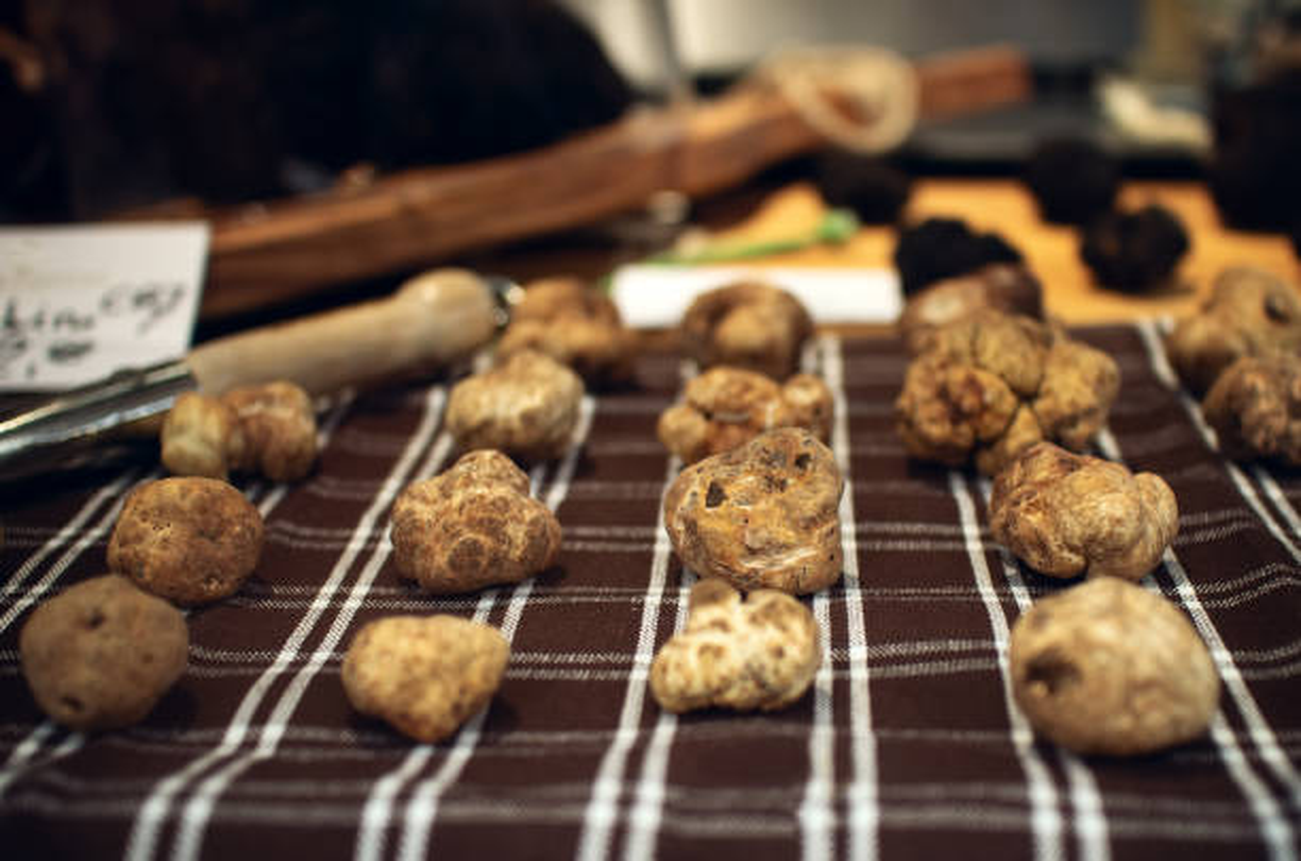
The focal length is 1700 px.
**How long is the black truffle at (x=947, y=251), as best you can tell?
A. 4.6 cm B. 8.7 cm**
A

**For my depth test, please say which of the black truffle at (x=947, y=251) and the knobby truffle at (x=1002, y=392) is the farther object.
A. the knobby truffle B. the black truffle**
B

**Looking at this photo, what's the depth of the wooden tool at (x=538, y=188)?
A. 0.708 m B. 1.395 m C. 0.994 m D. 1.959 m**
A

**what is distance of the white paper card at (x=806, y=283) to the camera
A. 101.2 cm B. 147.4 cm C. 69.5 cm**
C

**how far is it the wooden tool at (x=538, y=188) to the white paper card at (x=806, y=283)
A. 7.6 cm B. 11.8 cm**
B

